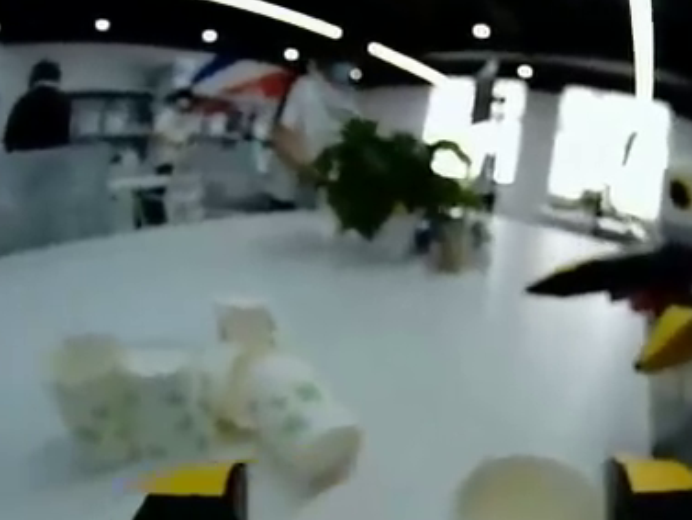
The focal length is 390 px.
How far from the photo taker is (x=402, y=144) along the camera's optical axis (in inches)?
31.37

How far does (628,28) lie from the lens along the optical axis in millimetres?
2777

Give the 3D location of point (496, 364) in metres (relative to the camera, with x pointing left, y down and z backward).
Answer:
(-0.173, 0.121, -0.419)

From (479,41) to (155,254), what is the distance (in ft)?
16.747

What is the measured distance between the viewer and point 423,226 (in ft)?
2.816

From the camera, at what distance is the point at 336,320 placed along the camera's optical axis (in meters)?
0.524

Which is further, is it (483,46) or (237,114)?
(237,114)

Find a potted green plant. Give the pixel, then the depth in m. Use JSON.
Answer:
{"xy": [386, 177], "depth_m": 0.744}

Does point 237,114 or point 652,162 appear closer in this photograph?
point 652,162

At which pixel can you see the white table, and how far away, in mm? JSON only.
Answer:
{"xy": [413, 326], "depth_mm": 517}

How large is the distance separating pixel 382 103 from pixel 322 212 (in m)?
5.481

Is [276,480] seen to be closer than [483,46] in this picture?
Yes

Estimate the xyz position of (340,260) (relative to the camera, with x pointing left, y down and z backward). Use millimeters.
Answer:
(11, 0, -827)

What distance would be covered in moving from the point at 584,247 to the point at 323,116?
1.164 metres

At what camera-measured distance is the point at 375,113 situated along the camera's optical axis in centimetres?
643.1

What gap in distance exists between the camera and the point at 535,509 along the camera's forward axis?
12.2cm

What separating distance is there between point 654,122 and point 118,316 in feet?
18.698

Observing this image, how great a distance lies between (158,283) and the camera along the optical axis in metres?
0.612

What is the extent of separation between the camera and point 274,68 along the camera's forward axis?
5538mm
